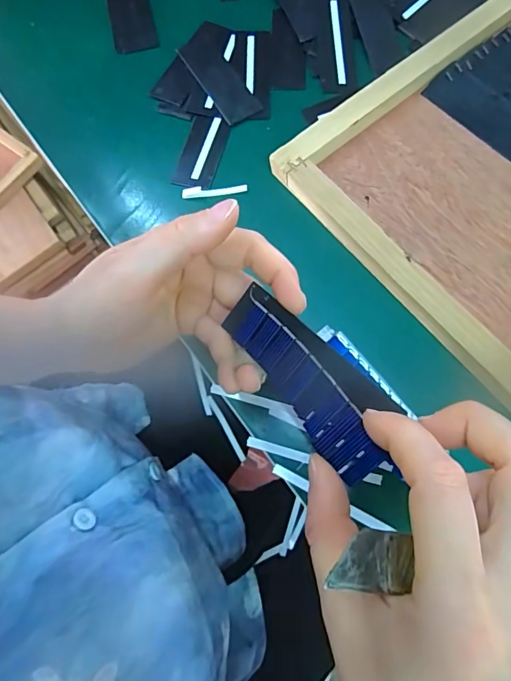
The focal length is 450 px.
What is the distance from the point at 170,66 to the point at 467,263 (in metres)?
0.290

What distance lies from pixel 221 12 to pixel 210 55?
0.056 m

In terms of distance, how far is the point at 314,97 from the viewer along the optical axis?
13.17 inches

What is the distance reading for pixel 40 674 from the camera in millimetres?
205

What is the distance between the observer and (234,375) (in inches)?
8.91

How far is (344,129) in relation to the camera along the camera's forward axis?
30.0cm

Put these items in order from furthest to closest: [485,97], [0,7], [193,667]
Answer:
[0,7] → [485,97] → [193,667]

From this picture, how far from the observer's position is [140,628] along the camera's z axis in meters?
0.237

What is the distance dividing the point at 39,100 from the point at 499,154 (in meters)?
0.371

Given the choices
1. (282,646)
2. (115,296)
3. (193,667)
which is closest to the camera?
(115,296)

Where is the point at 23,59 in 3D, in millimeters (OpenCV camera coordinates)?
(-198, -245, 377)

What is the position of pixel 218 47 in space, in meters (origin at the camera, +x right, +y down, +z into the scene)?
(-0.031, -0.251, 0.350)

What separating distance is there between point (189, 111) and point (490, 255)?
0.256 m

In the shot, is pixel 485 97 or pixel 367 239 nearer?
pixel 367 239

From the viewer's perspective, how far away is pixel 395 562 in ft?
0.521

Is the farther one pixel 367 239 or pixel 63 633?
pixel 367 239

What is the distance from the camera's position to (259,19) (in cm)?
35.6

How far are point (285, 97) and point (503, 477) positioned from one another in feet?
1.029

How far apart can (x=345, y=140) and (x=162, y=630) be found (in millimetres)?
308

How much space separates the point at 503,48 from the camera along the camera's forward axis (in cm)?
31.3

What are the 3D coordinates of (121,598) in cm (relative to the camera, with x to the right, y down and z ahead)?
(-5.8, 11.3, 24.2)

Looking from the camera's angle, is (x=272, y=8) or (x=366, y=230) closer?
(x=366, y=230)

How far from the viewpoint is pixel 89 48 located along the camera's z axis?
37.1 cm
